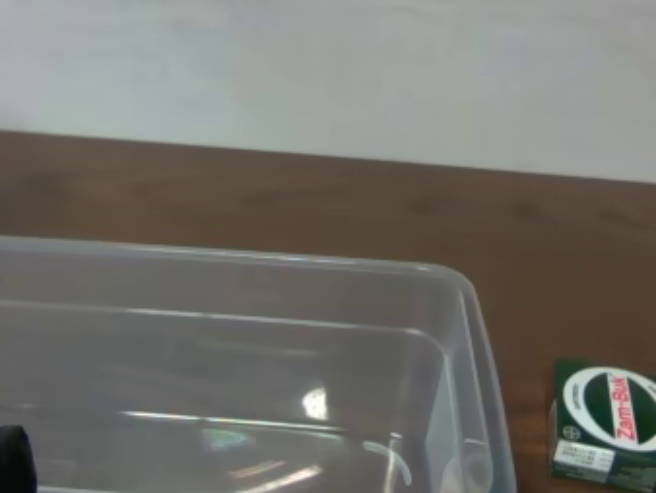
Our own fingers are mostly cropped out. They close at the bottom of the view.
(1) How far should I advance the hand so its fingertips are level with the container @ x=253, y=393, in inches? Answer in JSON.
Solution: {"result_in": 7.1}
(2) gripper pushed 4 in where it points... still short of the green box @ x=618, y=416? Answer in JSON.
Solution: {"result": true}
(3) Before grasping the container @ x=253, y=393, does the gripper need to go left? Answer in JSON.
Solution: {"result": true}
